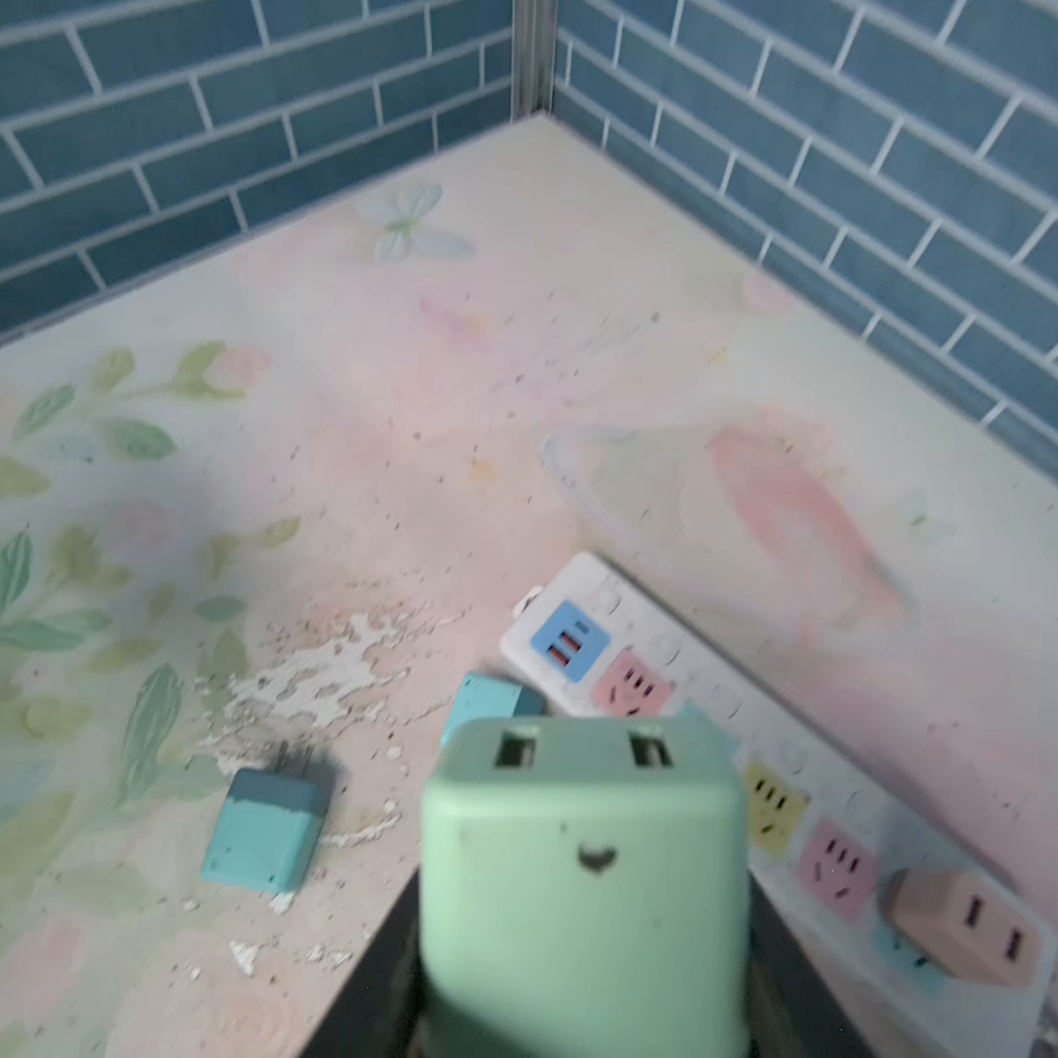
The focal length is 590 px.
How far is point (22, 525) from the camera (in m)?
0.357
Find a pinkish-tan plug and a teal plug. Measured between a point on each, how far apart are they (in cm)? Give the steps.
Pinkish-tan plug: at (956, 916), depth ~ 26.6 cm
Teal plug: at (268, 828), depth ~ 27.6 cm
Difference in the image plane ~ 31.5 cm
Depth difference = 27.6 - 26.6 = 1.0 cm
Distance = sqrt(difference in the image plane**2 + depth difference**2) = sqrt(31.5**2 + 1.0**2) = 31.5 cm
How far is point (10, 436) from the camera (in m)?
0.385
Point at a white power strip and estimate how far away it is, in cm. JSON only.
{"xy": [973, 1019], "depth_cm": 27.4}
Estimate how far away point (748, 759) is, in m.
0.315
